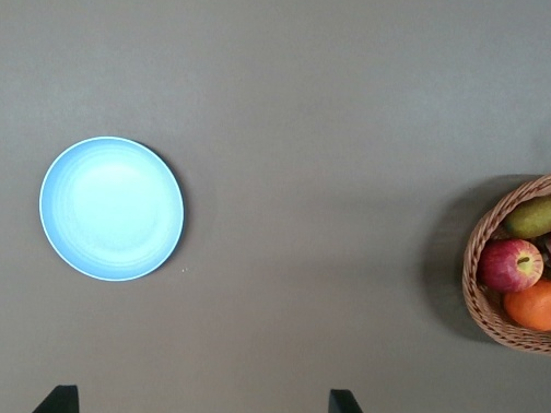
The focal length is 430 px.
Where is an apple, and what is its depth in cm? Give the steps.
Location: (510, 266)
Opposite edges: (510, 239), (510, 291)
Span in the image = 291 - 239 = 52 px
Physical span ≈ 6.5 cm
Distance from the camera = focal length * physical span / span in the image = 430 * 6.5 / 52 = 53.8 cm
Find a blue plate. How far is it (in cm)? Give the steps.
Location: (112, 205)
Opposite edges: (39, 208), (183, 208)
Span in the image = 183 - 39 = 144 px
Physical span ≈ 20.1 cm
Distance from the camera = focal length * physical span / span in the image = 430 * 20.1 / 144 = 60.0 cm
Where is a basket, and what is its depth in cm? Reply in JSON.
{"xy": [483, 303], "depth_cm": 57.2}
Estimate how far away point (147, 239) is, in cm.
60.9
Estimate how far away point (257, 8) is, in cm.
54.3
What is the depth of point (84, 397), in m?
0.68
